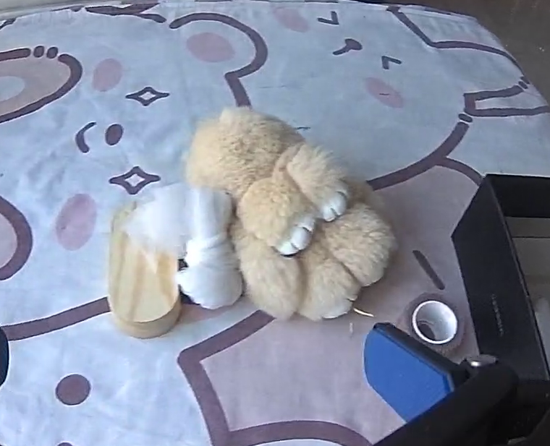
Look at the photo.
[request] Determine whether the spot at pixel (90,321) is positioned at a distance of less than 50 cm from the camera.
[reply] yes
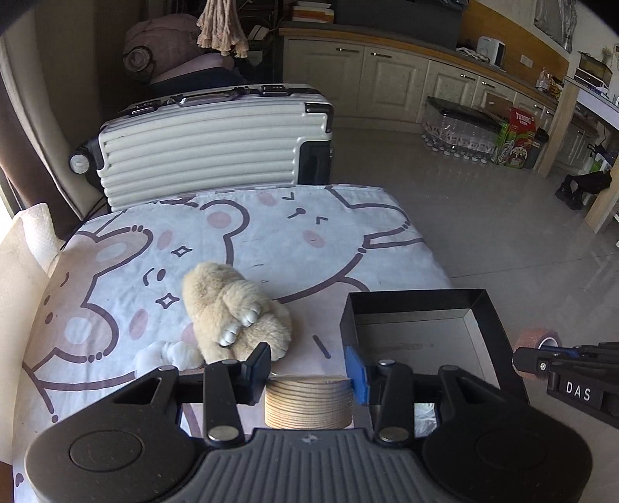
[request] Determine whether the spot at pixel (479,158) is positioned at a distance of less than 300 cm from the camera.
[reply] yes
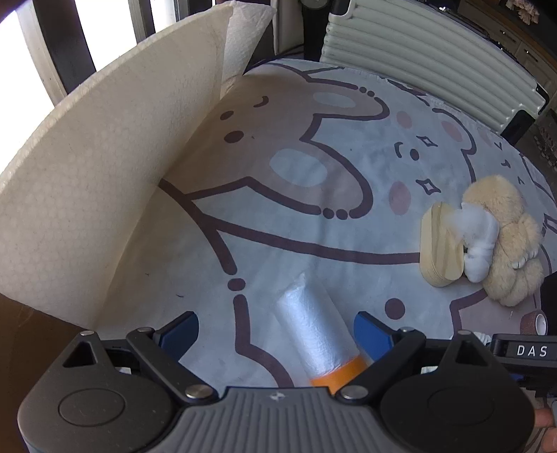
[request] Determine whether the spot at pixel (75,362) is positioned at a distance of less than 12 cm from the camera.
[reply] yes
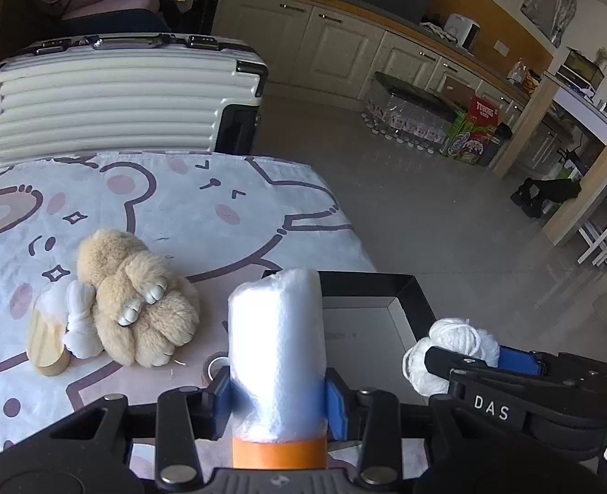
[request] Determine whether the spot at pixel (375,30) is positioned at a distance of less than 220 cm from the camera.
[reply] yes
